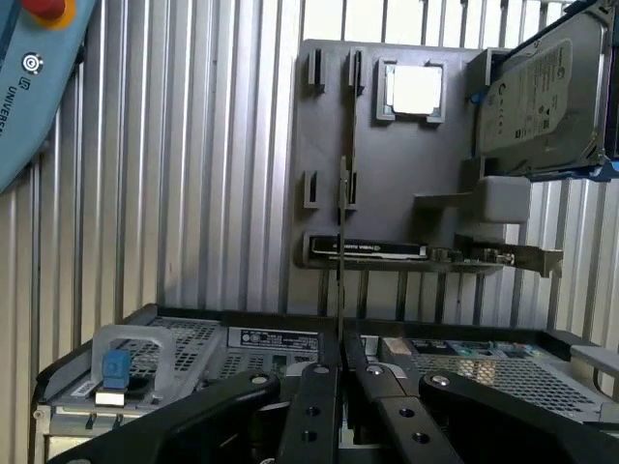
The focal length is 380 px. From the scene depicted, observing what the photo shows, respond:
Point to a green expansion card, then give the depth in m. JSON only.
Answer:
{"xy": [378, 249], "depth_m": 0.298}

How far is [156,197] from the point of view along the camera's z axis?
365 mm

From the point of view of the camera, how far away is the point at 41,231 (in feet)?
1.185

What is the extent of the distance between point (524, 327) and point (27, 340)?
50.1 cm

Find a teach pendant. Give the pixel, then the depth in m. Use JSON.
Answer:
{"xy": [29, 88], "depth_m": 0.315}

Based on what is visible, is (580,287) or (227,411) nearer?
(227,411)

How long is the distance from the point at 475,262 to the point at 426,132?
0.138m

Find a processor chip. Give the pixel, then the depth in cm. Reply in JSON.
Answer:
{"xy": [417, 90], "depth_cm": 34.8}

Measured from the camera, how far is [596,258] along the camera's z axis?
0.391m

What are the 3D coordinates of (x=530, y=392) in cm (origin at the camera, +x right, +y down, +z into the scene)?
(15.6, 11.0, 26.5)

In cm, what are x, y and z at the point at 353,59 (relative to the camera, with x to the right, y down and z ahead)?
(4.0, -15.7, 33.6)

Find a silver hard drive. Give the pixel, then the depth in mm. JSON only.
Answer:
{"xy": [543, 92], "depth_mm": 269}

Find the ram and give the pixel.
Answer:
(339, 242)

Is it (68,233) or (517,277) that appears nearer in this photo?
(68,233)

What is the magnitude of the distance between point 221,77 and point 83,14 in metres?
0.119

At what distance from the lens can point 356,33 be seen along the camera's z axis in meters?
0.364

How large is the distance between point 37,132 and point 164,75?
0.399 ft

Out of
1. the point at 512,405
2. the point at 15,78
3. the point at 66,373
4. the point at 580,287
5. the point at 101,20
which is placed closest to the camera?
the point at 512,405

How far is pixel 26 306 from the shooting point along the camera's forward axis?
36.6cm

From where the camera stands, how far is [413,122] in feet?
1.194

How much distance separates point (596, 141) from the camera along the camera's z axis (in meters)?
0.226

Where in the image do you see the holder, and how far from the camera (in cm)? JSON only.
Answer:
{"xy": [386, 183], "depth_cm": 36.6}

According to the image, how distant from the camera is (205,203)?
37.1cm
